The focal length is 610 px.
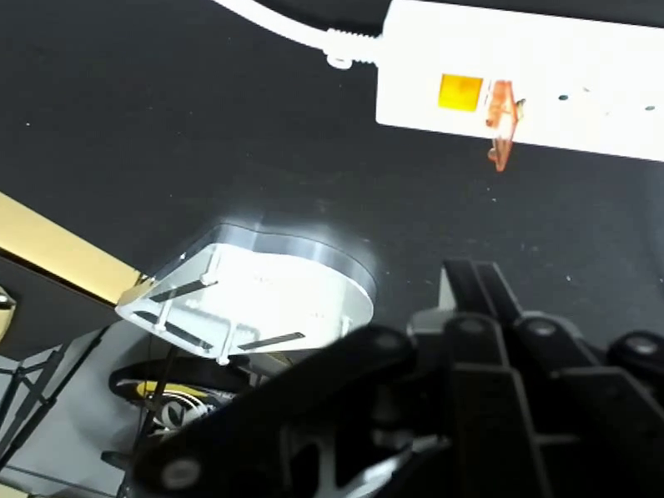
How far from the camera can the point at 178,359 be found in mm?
1875

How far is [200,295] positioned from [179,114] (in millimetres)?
219

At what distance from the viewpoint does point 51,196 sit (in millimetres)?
505

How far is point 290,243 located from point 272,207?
3.9 centimetres

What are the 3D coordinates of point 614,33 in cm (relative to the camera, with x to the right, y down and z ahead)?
(13.4, -10.2, 28.2)

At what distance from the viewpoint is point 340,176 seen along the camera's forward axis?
41.5 centimetres

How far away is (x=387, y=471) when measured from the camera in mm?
120

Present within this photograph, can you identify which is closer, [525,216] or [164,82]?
[164,82]

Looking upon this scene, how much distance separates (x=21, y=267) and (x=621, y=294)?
113.7 centimetres

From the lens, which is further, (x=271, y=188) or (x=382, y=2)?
(x=271, y=188)

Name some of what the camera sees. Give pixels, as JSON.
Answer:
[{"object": "thick white cable", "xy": [234, 1]}]

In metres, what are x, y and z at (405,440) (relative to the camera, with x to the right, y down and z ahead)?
(0.015, 0.039, 0.125)

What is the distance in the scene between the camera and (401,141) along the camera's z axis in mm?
376

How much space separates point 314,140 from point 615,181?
0.621ft

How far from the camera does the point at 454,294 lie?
150mm

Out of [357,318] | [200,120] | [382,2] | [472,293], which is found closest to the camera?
[472,293]

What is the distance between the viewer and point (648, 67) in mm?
279

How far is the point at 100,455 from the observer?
206.0 centimetres
